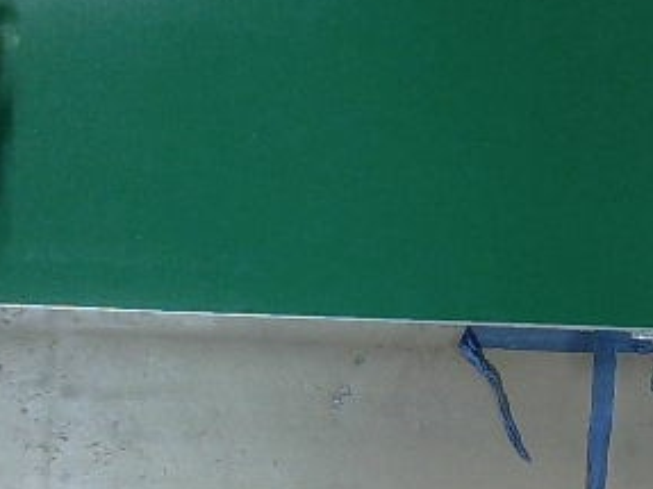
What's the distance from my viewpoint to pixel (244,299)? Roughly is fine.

42 cm

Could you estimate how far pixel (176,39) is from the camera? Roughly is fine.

43 cm

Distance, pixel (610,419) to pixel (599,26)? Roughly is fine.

17 cm

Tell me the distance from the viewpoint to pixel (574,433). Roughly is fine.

46 cm

